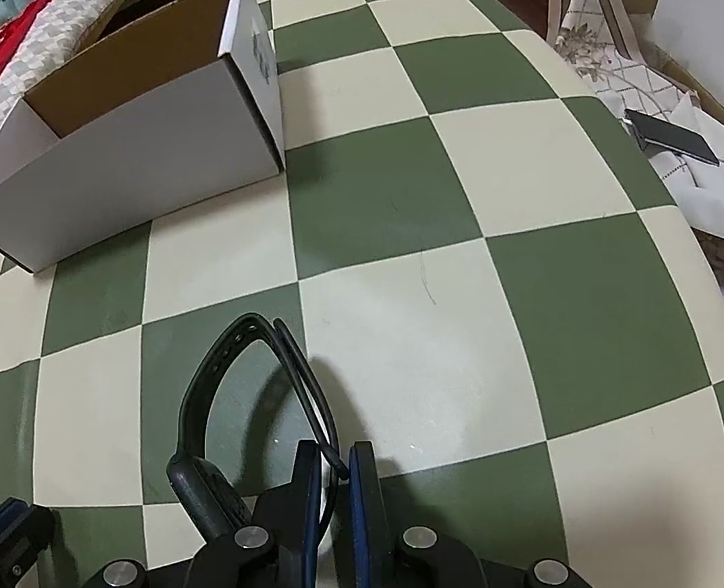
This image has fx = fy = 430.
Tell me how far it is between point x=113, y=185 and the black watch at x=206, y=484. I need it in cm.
Somewhere around 15.1 cm.
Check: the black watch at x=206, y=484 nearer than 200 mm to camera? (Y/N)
Y
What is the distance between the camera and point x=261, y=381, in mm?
Depth: 150 mm.
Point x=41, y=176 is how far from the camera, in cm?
Looks like 15.3 cm.
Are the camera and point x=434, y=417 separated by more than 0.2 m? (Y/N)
N
